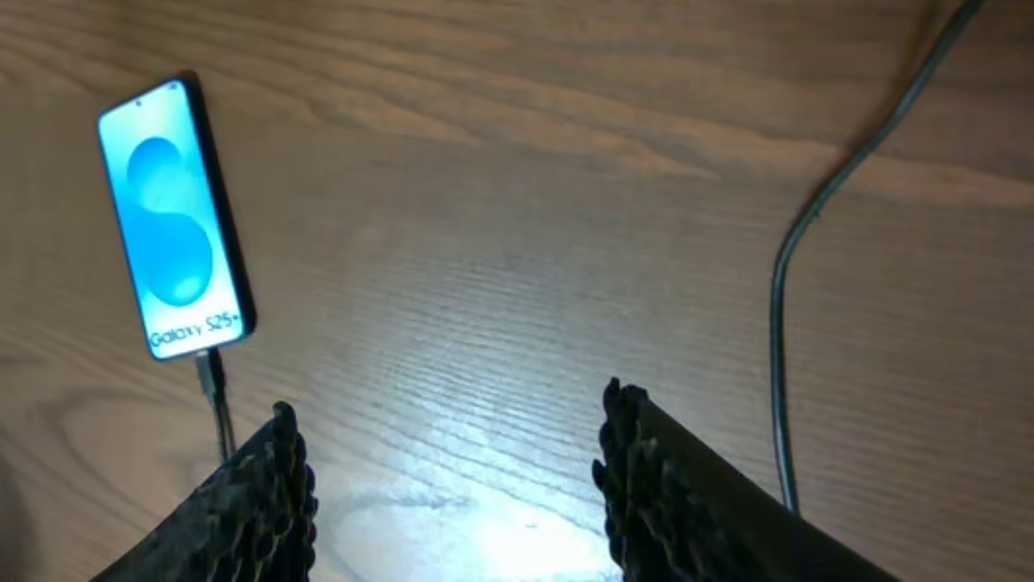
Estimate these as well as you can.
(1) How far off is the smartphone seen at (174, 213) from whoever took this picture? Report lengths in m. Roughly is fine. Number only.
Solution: 0.37
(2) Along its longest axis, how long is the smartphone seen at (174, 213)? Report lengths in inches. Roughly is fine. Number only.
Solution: 6
